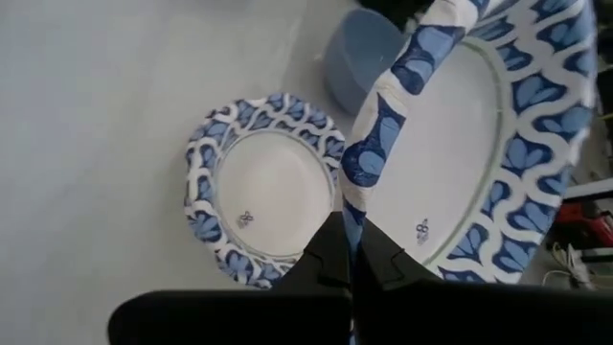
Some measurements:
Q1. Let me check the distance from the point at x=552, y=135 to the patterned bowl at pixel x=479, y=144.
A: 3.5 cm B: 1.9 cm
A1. A

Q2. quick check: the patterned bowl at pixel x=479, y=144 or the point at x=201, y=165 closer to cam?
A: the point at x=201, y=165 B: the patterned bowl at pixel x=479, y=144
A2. B

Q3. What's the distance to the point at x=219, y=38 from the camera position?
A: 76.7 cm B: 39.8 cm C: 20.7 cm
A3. B

